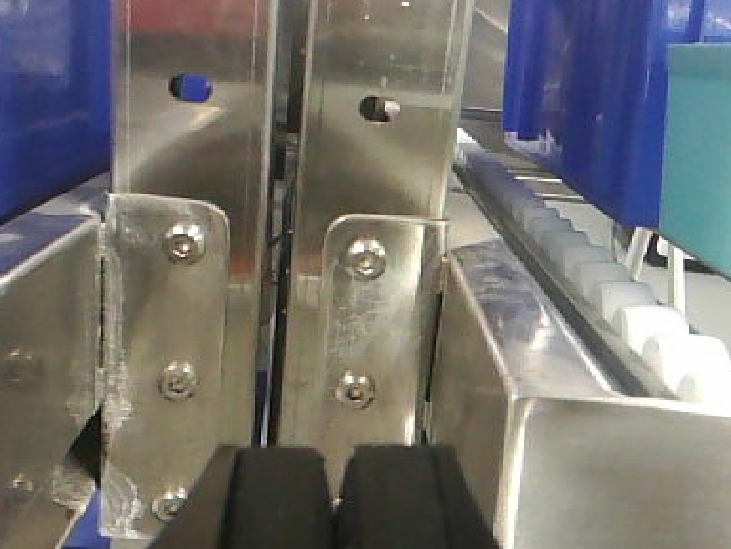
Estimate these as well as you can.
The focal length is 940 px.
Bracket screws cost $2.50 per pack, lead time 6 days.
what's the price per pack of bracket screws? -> $2.50
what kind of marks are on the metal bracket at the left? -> whitish scuffs and scratches
Could you estimate how much farther point (530, 124) is from the camera than point (233, 530), in inches? -> 29.6
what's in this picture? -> A close view of two metal uprights with bolted brackets, with blue plastic on both sides, a row of white rollers on the right and dark gripper fingers at the bottom.
What's the z-distance of the riveted steel uprights at (206, 109) from the camera, in inches? -> 10.9
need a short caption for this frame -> Gripper facing bolted metal uprights
